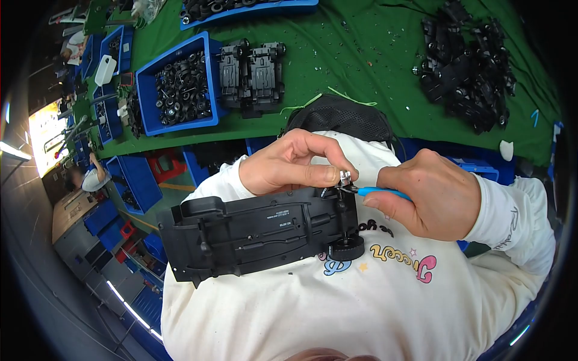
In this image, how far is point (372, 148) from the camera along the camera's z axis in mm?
321

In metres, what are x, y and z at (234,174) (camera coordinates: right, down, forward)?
(-0.059, -0.002, 0.209)

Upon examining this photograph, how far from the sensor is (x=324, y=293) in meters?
0.14

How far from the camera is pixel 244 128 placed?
0.65 m

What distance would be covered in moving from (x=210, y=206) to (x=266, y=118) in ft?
1.65

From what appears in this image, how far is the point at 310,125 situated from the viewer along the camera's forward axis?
0.40 metres

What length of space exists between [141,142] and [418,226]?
1.32m

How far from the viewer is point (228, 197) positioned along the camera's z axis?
222 mm

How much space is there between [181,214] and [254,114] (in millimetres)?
518

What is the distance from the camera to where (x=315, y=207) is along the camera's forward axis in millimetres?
174

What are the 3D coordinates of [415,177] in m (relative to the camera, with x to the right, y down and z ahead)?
(0.100, 0.001, 0.118)

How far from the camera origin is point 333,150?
0.18 meters

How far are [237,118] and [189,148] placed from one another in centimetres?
61.6

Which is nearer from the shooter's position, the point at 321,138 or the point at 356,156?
the point at 321,138

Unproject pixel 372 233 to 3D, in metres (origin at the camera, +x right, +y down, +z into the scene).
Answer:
(0.096, 0.064, 0.184)

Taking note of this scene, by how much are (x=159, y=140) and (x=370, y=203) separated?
3.490ft

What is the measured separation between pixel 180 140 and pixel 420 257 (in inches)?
38.86

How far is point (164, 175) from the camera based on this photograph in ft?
6.65

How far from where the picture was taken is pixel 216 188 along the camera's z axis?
22.6 cm
